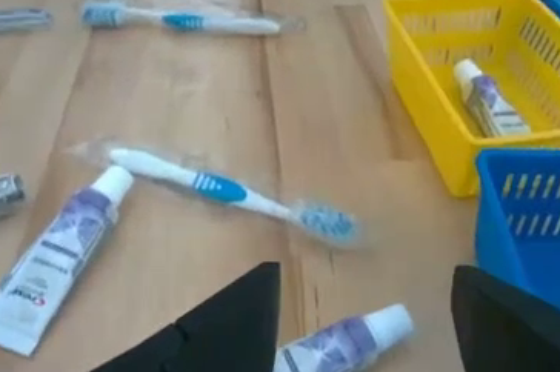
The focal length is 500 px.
Operator: Would a person facing the camera need to reach to their right to get the tube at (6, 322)?
a) no
b) yes
Robot: b
Operator: With pixel x growing to the right, is the tube's x-coordinate larger or smaller than the gripper's in the camera image?
a) smaller
b) larger
Robot: a
